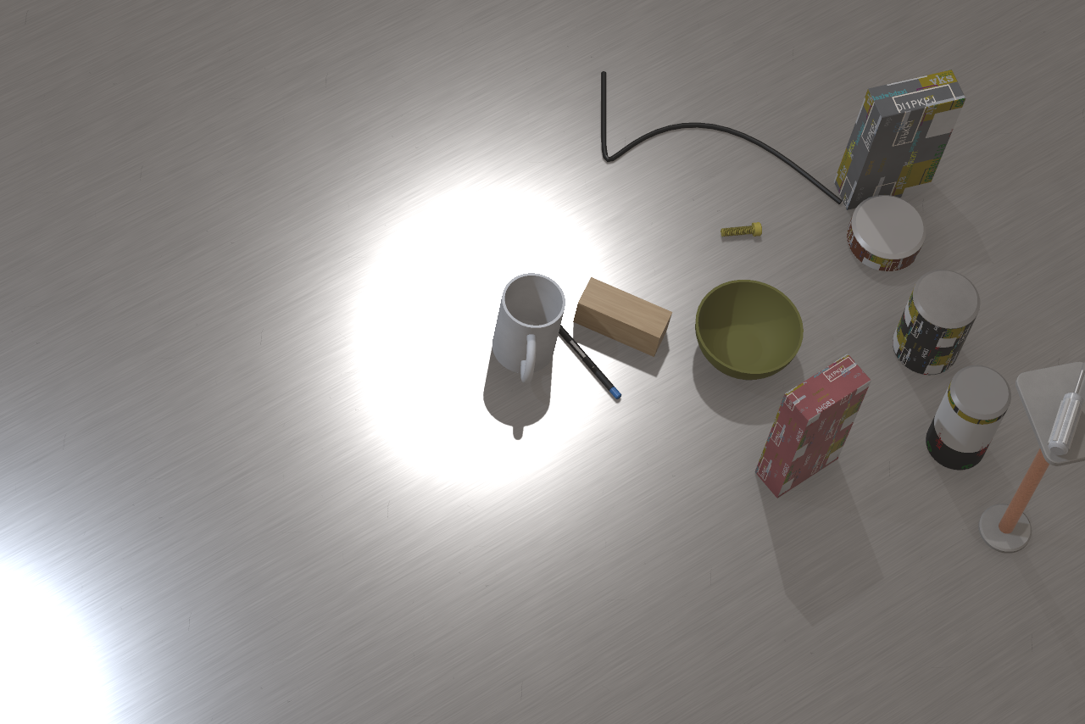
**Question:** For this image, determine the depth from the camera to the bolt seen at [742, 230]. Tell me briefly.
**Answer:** It's about 351 cm away.

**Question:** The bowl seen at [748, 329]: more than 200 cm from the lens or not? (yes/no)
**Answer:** yes

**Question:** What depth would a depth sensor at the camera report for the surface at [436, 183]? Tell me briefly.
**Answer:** It's roughly 350 cm from the lens.

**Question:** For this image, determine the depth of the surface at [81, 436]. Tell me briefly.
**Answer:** It's about 329 cm away.

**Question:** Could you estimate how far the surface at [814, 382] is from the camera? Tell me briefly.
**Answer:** Roughly 323 cm from the viewpoint.

